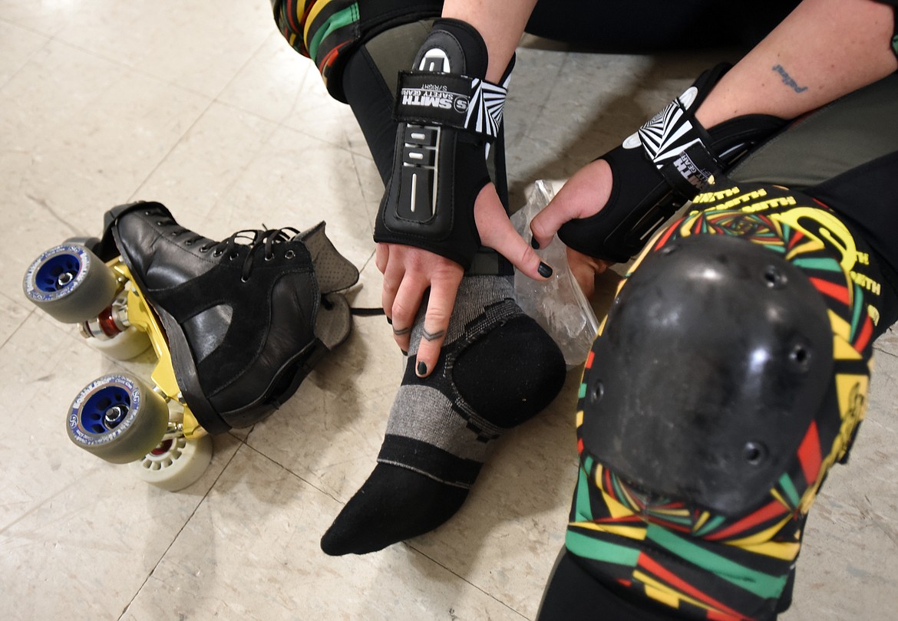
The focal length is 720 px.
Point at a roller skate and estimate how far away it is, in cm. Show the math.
Pixel: (190, 331)
Opposite edges: (74, 399), (358, 277)
Size in pixels = sqrt((358 - 74)^2 + (399 - 277)^2) = 309 px
Physical size: about 21.4 cm
Distance = focal length * physical size / size in pixels = 720 * 21.4 / 309 = 49.9 cm
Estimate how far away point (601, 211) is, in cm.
44.6
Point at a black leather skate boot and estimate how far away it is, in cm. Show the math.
Pixel: (236, 307)
Opposite edges: (107, 215), (313, 363)
Size in pixels = sqrt((313 - 107)^2 + (363 - 215)^2) = 254 px
Physical size: about 17.5 cm
Distance = focal length * physical size / size in pixels = 720 * 17.5 / 254 = 49.6 cm
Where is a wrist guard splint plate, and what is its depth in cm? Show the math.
Pixel: (443, 146)
Opposite edges: (427, 249), (460, 21)
Size in pixels = sqrt((460 - 427)^2 + (249 - 21)^2) = 230 px
Physical size: about 13.7 cm
Distance = focal length * physical size / size in pixels = 720 * 13.7 / 230 = 42.9 cm
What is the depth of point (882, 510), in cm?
45.8
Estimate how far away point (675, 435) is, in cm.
31.1
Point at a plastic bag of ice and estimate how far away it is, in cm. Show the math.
Pixel: (556, 290)
Opposite edges: (527, 189), (577, 365)
Size in pixels = sqrt((577 - 527)^2 + (365 - 189)^2) = 183 px
Physical size: about 13.0 cm
Distance = focal length * physical size / size in pixels = 720 * 13.0 / 183 = 51.1 cm
